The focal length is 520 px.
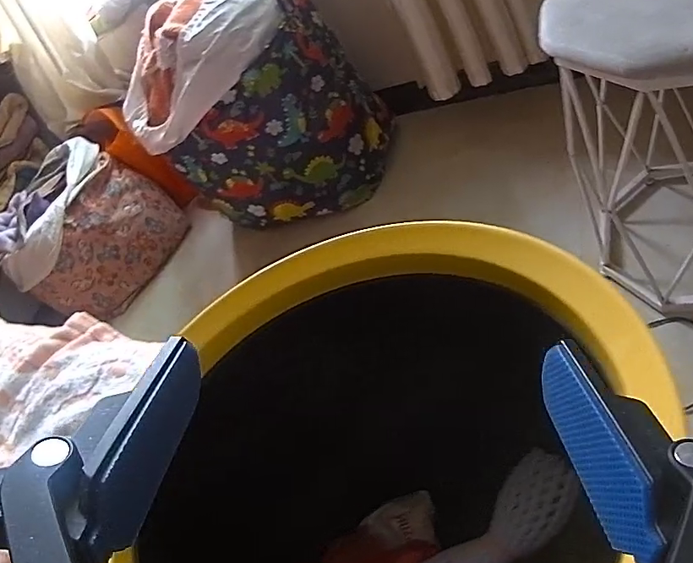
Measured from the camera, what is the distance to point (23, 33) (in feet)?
4.422

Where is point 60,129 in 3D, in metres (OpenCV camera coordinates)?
(-1.040, -0.511, 1.606)

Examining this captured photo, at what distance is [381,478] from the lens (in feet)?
1.226

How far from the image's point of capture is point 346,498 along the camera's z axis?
0.368m

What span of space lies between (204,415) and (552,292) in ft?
0.652

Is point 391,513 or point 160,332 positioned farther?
point 160,332

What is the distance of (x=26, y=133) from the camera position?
1.588 m

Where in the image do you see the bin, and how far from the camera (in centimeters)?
(646, 334), 16.6 centimeters

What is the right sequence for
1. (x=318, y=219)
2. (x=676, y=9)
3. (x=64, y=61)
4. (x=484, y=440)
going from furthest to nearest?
(x=64, y=61) → (x=318, y=219) → (x=676, y=9) → (x=484, y=440)

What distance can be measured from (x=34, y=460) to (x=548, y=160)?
44.36 inches

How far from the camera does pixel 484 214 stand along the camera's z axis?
103.6 cm

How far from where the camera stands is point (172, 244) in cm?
153.8

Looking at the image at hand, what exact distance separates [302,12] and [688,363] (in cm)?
104.8

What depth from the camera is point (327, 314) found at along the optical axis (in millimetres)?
296

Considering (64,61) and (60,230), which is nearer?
(60,230)

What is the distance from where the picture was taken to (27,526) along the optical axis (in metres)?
0.058

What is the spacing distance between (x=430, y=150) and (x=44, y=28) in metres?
1.310

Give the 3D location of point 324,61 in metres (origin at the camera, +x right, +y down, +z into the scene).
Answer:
(-0.054, -0.497, 1.103)

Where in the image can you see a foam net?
[477,554]
